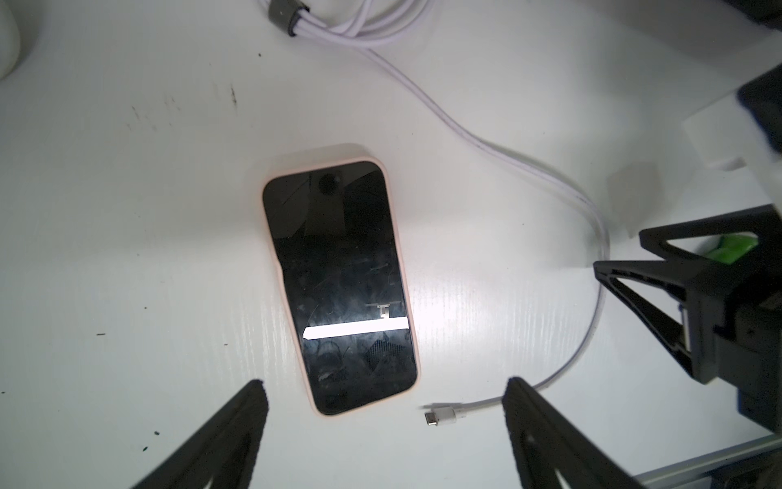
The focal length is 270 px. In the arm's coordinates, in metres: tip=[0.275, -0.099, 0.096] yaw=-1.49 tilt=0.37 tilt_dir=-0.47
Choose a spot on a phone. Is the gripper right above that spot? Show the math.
Phone: pixel (327, 208)
Where the gripper would land: (361, 303)
Offset right in the image ~ -0.019 m
Offset up in the image ~ 0.056 m
Image right, in the arm's axes = (cos(yaw), sin(yaw)) = (cos(-1.49), sin(-1.49)) = (0.081, -0.997)
Image up, in the arm's axes = (-sin(yaw), cos(yaw)) = (0.997, 0.081)
Move = offset right * image right + offset up * image up = -0.019 * (0.081, -0.997) + 0.056 * (0.997, 0.081) = (0.054, 0.023) m
Target = tip + move = (0.275, -0.099) + (0.054, 0.023) = (0.329, -0.076) m
Length of the move = sqrt(0.054**2 + 0.023**2) = 0.059 m
Lined up (within 0.02 m)? 0.059 >= 0.02, so no
